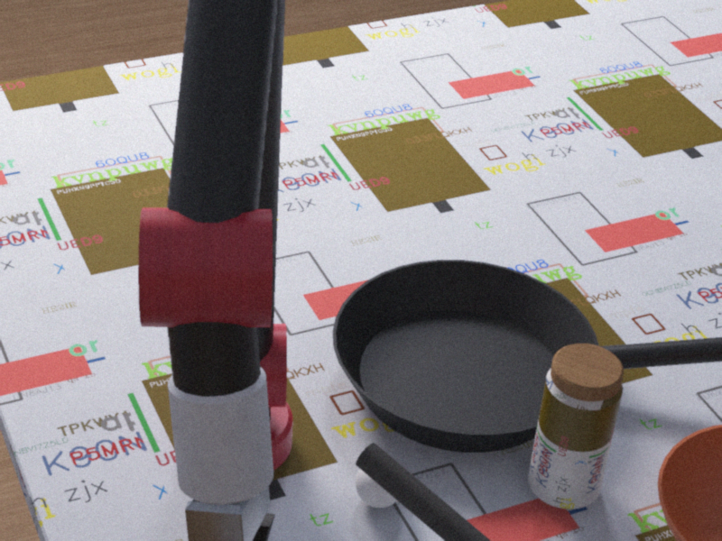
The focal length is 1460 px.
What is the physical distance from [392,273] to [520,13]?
651 mm

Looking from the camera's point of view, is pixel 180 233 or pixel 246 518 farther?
pixel 246 518

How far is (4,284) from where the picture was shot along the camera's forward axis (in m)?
1.402

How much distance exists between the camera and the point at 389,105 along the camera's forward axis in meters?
1.704

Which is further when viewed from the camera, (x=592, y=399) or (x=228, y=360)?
(x=592, y=399)

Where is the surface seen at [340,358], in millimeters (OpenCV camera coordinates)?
(-18, 77, 1279)

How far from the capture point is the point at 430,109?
5.588 feet

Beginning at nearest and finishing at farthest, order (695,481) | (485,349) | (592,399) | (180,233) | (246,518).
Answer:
(180,233)
(246,518)
(592,399)
(695,481)
(485,349)

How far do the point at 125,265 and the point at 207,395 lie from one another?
61.3 cm

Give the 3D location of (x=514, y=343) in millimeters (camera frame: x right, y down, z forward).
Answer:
(144, 68, 1372)

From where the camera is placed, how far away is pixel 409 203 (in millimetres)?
1550

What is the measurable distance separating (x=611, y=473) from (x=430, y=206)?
409mm

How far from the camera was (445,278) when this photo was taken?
140.0 centimetres

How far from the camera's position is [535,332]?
1.380m

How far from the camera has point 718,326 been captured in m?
1.415

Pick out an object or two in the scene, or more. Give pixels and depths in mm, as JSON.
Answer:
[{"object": "jar", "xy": [576, 426], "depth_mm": 1148}]

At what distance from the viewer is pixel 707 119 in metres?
1.722
